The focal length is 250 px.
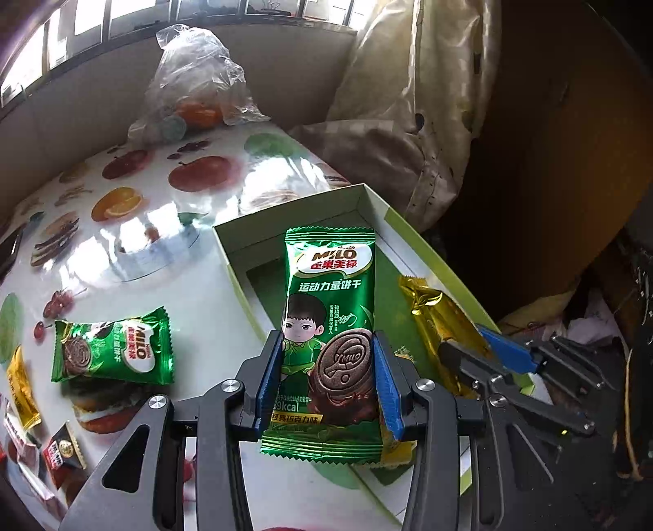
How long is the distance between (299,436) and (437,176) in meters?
0.563

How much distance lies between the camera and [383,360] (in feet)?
0.308

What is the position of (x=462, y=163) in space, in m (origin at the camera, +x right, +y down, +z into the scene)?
(0.316, -0.257, 0.479)

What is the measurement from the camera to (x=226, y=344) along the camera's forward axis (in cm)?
15.7

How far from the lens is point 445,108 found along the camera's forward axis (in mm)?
408

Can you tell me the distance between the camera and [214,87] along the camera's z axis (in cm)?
25.5

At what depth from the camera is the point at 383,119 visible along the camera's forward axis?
0.494 m

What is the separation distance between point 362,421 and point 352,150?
1.713 ft

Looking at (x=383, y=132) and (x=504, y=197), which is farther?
(x=504, y=197)

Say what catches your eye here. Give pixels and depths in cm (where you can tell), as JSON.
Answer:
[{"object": "green Milo biscuit pack", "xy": [331, 327], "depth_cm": 11.5}, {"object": "clear plastic bag", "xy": [192, 82]}, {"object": "curtain", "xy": [408, 102], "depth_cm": 45.2}, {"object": "fruit-print tablecloth", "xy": [143, 245], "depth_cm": 18.9}, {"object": "open green box", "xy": [429, 249], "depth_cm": 19.4}]

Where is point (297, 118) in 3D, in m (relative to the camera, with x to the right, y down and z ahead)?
(-0.068, -0.384, 0.532)

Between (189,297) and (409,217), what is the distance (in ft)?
1.547

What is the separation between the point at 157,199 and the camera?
0.742 ft

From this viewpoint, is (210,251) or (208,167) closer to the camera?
(210,251)

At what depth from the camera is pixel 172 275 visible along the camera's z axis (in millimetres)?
179

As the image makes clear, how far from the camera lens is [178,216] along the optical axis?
21.6 centimetres

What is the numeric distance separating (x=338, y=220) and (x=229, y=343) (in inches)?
5.88

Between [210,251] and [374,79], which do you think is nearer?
[210,251]
